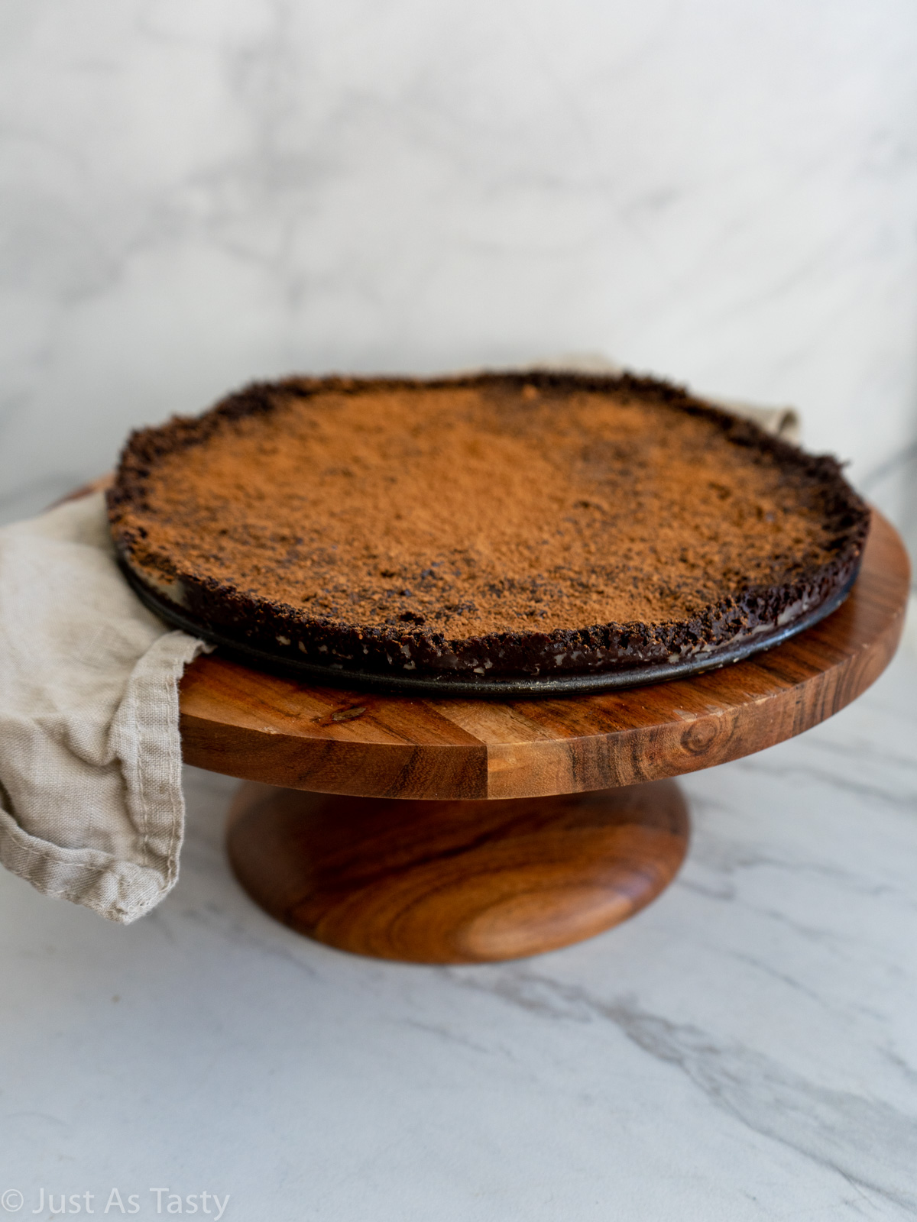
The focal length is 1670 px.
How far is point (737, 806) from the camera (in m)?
0.65
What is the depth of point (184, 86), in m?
0.67
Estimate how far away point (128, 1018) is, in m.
0.54
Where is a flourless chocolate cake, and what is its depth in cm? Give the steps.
Position in the image: (482, 525)
Edge pixels: (109, 512), (861, 537)
Size in pixels = sqrt((861 - 109)^2 + (537 - 512)^2) = 752 px
Physical size: about 24.5 cm
Depth = focal length * physical size / size in pixels = 1670 * 24.5 / 752 = 54.4 cm
